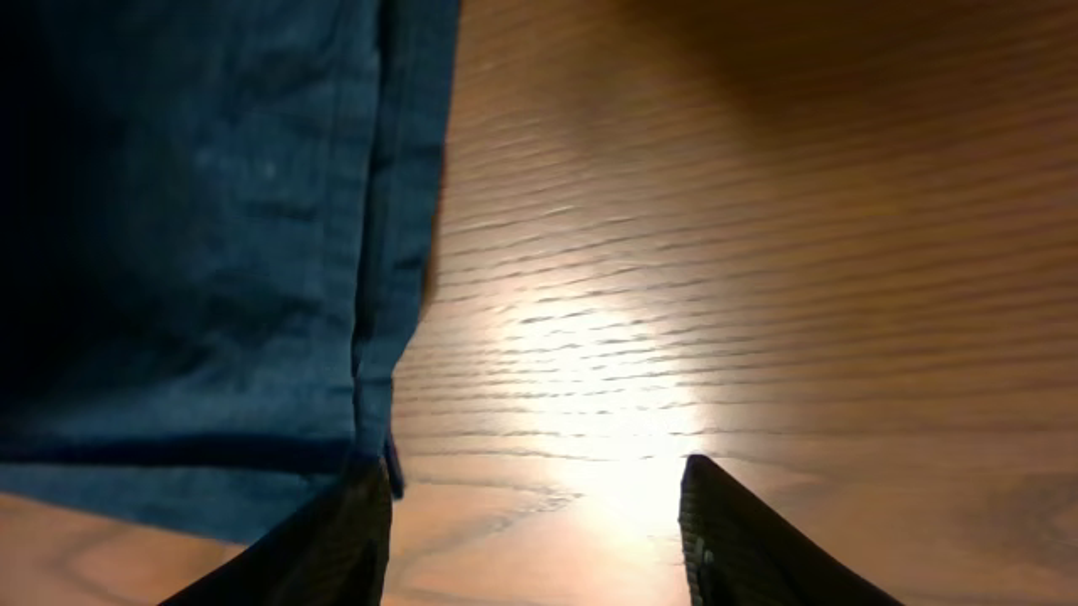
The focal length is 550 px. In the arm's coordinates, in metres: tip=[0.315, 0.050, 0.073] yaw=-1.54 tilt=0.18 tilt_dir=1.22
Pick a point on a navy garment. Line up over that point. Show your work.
Navy garment: at (223, 137)
Going straight down, the gripper lands at: (581, 315)
Offset right in the picture ≈ -0.117 m
Offset up in the picture ≈ 0.054 m
Picture right, in the arm's axes = (cos(yaw), sin(yaw)) = (cos(-1.54), sin(-1.54)) = (0.031, -1.000)
Picture up, in the arm's axes = (-sin(yaw), cos(yaw)) = (1.000, 0.031)
Move = offset right × picture right + offset up × picture up = -0.117 × (0.031, -1.000) + 0.054 × (1.000, 0.031) = (0.050, 0.119) m
Goal = tip + move = (0.315, 0.050) + (0.050, 0.119) = (0.365, 0.169) m
Distance to move = √(0.050² + 0.119²) = 0.129 m
Lined up before moving (within 0.02 m)? 0.129 ≥ 0.02, so no
